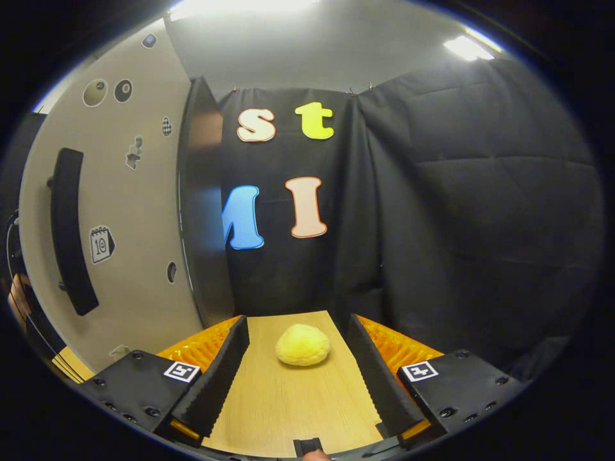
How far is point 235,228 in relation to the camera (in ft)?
2.663

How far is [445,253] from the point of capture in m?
0.653

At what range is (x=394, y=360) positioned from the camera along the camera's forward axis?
3.17 inches

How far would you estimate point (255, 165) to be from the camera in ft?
2.818

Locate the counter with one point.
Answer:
(291, 397)

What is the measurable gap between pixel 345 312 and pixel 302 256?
402mm

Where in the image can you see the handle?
[70,230]

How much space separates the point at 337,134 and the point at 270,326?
1.086m

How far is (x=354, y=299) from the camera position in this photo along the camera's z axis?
94.4cm

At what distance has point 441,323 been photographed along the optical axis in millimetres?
630

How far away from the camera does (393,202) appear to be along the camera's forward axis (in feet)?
2.768

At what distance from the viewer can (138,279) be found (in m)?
0.198

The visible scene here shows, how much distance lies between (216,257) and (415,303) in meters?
0.803

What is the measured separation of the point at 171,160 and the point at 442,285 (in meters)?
0.948

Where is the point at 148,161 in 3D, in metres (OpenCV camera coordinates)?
(-0.245, -0.126, 0.233)

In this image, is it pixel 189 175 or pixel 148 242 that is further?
pixel 189 175

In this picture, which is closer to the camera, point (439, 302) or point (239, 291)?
point (439, 302)

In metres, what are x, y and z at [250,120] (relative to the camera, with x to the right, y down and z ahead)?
(-0.273, -0.622, 0.859)

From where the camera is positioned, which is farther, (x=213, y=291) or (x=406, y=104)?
(x=406, y=104)
